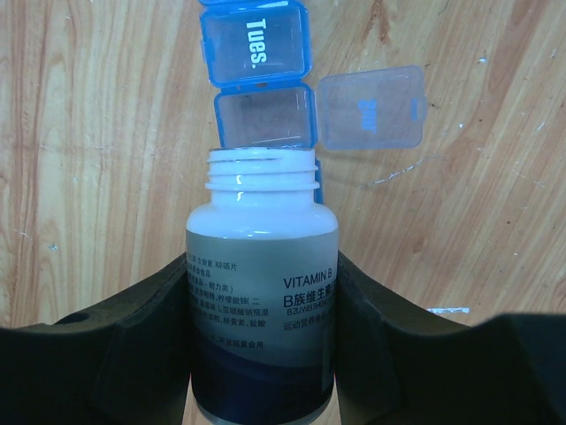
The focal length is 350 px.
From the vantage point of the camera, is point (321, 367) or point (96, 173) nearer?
point (321, 367)

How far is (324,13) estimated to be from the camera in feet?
0.477

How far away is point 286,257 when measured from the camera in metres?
0.094

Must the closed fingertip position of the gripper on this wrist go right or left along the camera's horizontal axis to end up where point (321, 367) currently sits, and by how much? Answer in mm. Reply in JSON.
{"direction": "right", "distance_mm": 19}

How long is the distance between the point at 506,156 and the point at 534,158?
0.015m

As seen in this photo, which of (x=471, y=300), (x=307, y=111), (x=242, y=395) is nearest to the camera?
(x=242, y=395)

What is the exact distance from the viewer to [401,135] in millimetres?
125

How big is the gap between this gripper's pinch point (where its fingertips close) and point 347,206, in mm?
52

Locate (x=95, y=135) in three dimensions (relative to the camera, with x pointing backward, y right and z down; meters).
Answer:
(-0.155, -0.084, -0.034)

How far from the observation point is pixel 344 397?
0.104 meters

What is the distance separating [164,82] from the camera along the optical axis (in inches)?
5.91

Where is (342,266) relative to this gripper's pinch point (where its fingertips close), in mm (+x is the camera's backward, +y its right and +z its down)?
(31, 28, 0)

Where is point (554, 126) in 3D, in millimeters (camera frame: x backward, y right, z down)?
(-167, 135, -41)

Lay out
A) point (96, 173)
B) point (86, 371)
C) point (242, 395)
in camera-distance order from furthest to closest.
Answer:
point (96, 173) > point (242, 395) > point (86, 371)

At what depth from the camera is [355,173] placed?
16.9 cm

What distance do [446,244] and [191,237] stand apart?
14.2 centimetres

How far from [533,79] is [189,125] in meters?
0.162

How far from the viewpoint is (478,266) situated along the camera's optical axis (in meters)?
0.190

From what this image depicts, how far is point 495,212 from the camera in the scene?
7.09 inches

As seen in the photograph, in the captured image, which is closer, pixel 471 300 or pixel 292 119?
pixel 292 119

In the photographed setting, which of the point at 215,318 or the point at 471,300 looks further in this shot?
the point at 471,300

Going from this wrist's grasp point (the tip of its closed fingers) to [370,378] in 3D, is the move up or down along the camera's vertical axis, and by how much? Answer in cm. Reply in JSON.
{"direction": "down", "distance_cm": 1.7}

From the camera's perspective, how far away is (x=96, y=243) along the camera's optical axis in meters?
0.172

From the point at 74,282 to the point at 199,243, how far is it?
0.389ft

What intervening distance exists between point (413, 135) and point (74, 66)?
0.142 meters

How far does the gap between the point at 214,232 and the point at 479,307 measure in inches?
6.97

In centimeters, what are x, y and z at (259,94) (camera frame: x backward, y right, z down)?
(-13.7, -0.8, -4.6)
